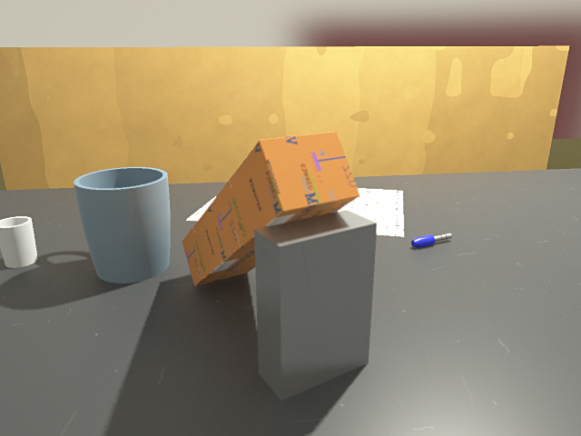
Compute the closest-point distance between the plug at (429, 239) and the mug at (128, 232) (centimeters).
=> About 27.9 cm.
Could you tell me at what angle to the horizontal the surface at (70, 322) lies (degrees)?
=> About 0°.
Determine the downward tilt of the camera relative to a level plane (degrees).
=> About 20°.
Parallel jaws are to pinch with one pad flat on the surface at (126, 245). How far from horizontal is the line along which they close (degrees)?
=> About 5°.
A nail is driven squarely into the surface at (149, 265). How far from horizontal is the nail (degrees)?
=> About 8°.
